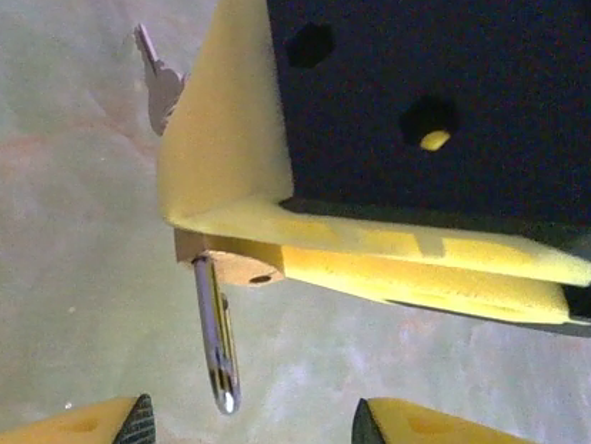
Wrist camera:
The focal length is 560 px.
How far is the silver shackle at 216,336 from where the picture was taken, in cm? 9.2 centimeters
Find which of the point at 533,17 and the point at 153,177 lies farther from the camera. The point at 153,177
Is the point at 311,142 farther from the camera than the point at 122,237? No
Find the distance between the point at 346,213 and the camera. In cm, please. 6.2 centimeters
